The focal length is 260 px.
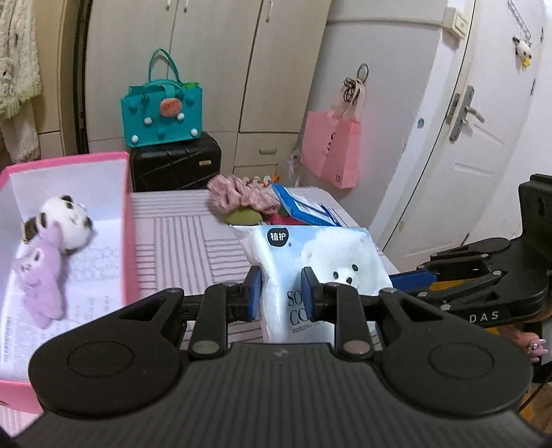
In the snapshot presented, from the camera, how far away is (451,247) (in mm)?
1328

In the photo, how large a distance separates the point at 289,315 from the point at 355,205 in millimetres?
927

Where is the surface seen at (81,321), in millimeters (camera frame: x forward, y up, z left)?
(197, -116, 210)

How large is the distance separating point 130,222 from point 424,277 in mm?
315

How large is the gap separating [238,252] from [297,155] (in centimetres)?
103.6

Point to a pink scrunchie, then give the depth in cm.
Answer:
[242, 196], 35.4 cm

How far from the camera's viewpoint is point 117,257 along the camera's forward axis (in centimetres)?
28.4

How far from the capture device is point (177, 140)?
2.931ft

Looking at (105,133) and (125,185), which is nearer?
(125,185)

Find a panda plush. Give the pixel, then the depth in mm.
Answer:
(66,221), 228 mm

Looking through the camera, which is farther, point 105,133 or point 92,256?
point 105,133

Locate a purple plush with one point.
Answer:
(41, 276)

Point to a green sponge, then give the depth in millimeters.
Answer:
[243, 217], 380 millimeters

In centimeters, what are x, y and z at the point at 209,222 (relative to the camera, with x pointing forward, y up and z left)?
(38.9, -1.5, 10.6)

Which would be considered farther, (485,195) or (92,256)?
(485,195)

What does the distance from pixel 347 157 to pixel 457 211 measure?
2.300 ft

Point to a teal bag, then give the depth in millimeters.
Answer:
(162, 114), 771 millimeters

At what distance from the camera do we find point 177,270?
0.986 ft

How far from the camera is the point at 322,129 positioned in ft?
3.413

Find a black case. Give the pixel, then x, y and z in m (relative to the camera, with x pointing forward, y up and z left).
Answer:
(176, 162), at (0.883, 0.185, 0.374)

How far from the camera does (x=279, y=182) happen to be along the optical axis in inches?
53.94

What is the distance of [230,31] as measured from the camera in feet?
2.833

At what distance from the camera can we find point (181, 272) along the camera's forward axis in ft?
0.981
